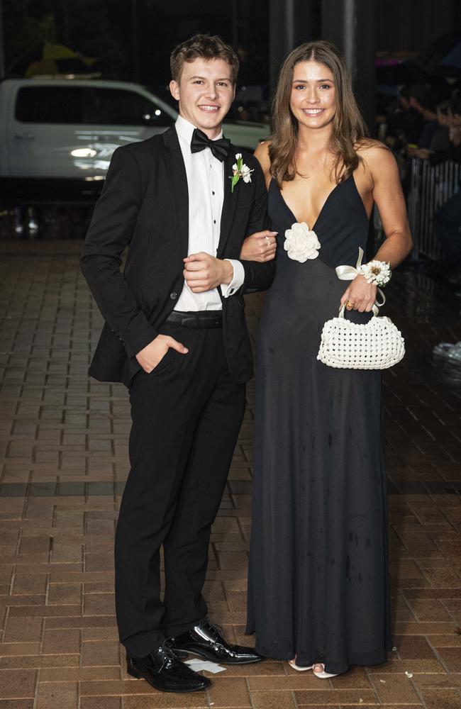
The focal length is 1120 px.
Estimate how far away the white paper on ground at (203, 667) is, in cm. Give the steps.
Edges: (185, 662), (224, 670)
Real size ≈ 14.5 cm
Apparent size = sqrt((224 - 185)^2 + (670 - 662)^2) = 40 px
Depth = focal length * real size / apparent size = 1120 * 14.5 / 40 = 406.0 cm
